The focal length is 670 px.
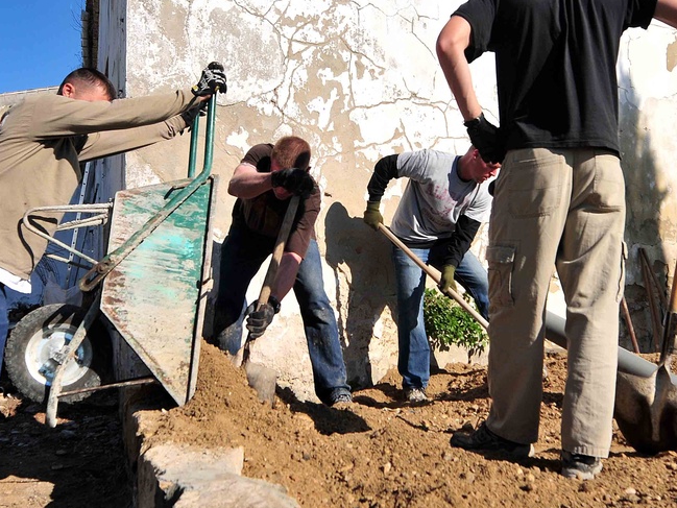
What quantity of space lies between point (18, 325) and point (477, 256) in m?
2.71

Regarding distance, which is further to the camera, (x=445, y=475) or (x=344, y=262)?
(x=344, y=262)

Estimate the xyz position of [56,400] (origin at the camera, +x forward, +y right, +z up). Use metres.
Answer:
(2.59, -1.10, -0.57)

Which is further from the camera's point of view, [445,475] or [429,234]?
[429,234]

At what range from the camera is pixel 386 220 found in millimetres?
4088

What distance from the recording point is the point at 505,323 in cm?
214

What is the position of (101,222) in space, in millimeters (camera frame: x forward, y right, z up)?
(2878, -1023, 134)

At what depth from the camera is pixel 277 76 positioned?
394cm

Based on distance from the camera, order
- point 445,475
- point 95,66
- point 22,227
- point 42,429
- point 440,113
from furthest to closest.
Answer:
1. point 95,66
2. point 440,113
3. point 42,429
4. point 22,227
5. point 445,475

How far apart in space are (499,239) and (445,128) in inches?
89.8

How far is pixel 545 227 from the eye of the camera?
2.08 meters

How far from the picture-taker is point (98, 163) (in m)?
5.94

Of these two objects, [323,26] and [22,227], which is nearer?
[22,227]

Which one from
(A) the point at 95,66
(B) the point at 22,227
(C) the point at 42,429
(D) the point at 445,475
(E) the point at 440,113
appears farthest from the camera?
(A) the point at 95,66

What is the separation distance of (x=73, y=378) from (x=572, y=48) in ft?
8.92

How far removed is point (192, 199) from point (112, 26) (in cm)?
311

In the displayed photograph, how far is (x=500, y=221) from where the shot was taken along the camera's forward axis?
2201mm

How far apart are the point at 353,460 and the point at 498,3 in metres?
1.56

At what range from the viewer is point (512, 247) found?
2134mm

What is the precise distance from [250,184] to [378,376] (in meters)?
1.50

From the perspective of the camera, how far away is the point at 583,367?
2055 millimetres

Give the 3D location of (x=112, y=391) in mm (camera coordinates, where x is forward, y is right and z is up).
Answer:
(4058, -1387, -845)

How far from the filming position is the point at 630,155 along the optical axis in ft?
16.0
